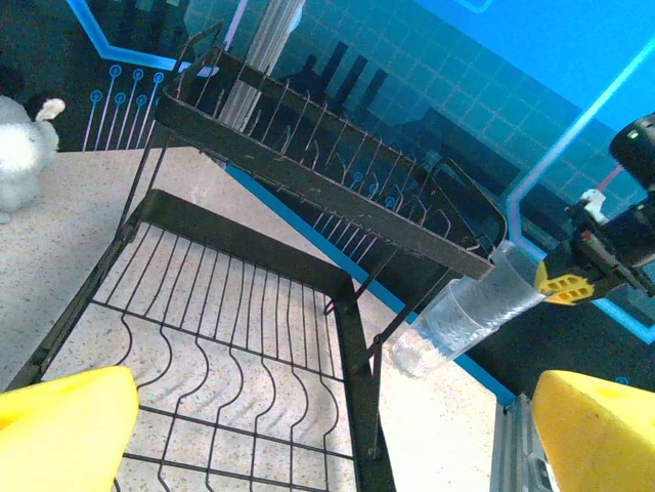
Input: What depth would a depth sensor at the camera report for point (x=252, y=278)?
Output: approximately 21.6 inches
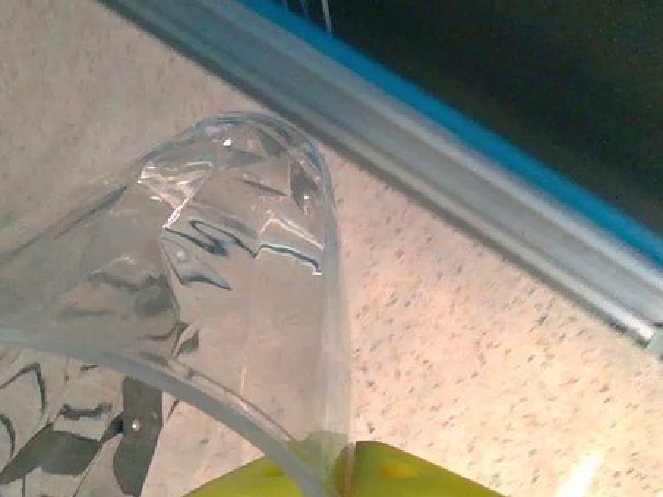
Input: What depth would a depth sensor at the camera report for point (x=488, y=423)?
Output: approximately 13.2 inches
